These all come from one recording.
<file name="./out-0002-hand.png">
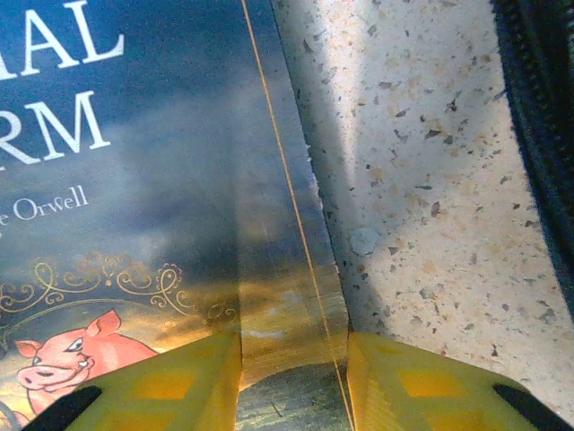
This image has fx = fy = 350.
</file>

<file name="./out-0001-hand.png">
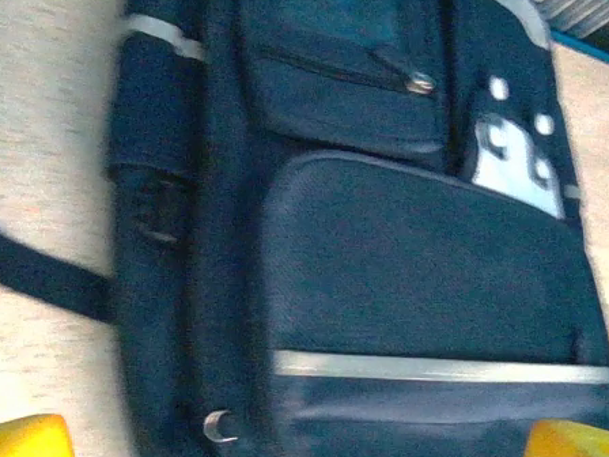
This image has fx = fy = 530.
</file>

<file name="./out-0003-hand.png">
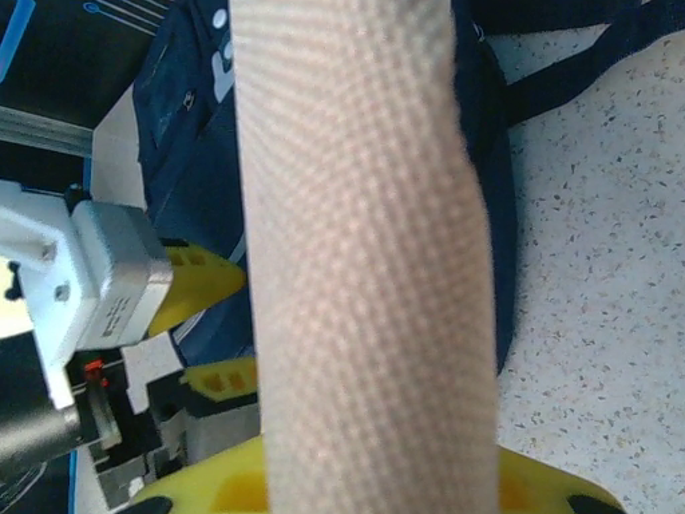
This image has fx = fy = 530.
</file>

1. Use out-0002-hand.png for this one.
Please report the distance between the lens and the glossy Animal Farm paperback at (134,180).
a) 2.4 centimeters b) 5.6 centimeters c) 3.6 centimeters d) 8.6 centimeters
d) 8.6 centimeters
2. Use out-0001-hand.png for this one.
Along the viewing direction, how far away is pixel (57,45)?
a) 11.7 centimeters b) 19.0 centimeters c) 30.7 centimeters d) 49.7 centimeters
c) 30.7 centimeters
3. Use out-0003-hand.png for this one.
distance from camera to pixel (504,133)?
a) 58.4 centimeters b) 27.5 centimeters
b) 27.5 centimeters
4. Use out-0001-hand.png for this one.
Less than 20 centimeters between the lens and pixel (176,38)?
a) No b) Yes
a) No
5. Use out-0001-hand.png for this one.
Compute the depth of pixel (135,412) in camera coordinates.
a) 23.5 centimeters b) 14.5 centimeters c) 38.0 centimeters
a) 23.5 centimeters
